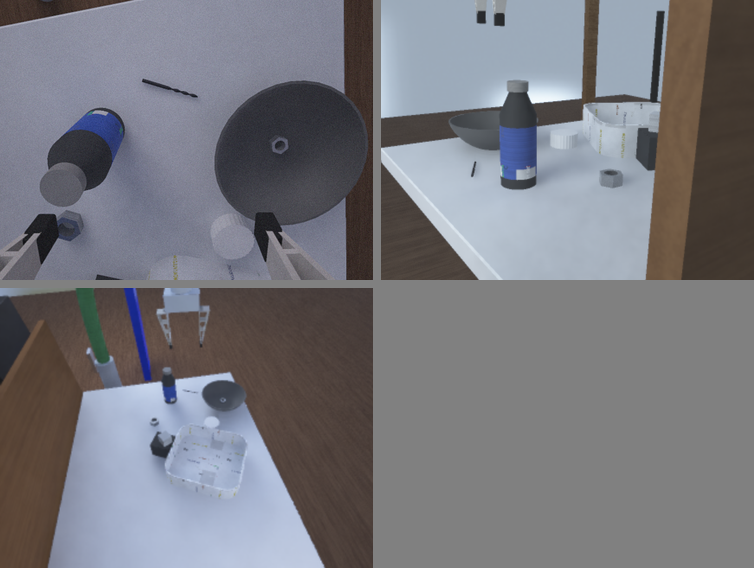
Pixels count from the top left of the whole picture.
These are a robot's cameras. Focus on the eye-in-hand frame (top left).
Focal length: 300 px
[INFO] range to the cap at column 232, row 236 (centimetres): 38.6
[INFO] nearer of the bowl at column 308, row 158 and the spot at column 124, row 46: spot at column 124, row 46
[INFO] direct distance the bowl at column 308, row 158–the cap at column 232, row 236 (centimetres): 13.7
[INFO] distance camera to the spot at column 46, row 27 (centimetres): 31.8
[INFO] distance from camera to the nut at column 282, row 148 (centimetres): 37.0
[INFO] distance from camera to the bottle at column 82, row 157 (centimetres): 23.6
